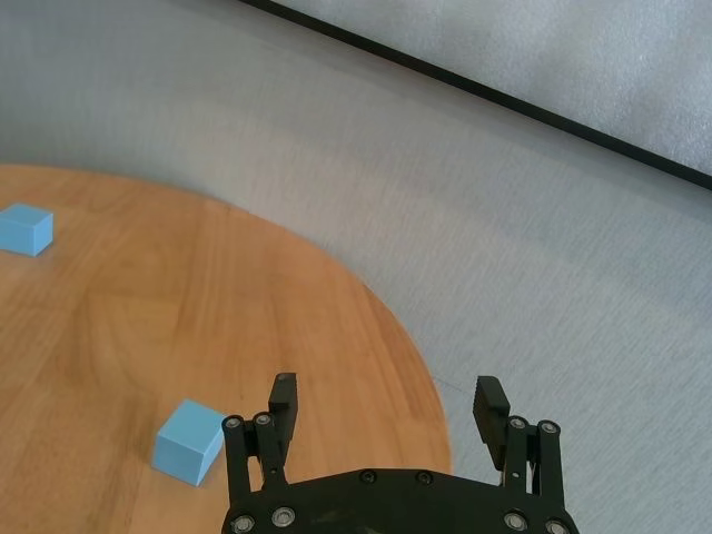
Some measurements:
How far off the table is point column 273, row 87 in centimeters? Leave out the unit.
16.3
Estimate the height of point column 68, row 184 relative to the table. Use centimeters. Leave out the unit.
0.0
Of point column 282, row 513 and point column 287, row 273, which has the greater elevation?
point column 282, row 513
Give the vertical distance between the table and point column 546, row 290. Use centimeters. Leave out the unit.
6.6
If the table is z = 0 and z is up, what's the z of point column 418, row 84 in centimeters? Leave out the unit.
22.4
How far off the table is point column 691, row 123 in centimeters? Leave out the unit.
28.1
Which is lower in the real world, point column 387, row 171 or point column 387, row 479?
point column 387, row 171
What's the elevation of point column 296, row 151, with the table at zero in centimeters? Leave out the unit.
10.2
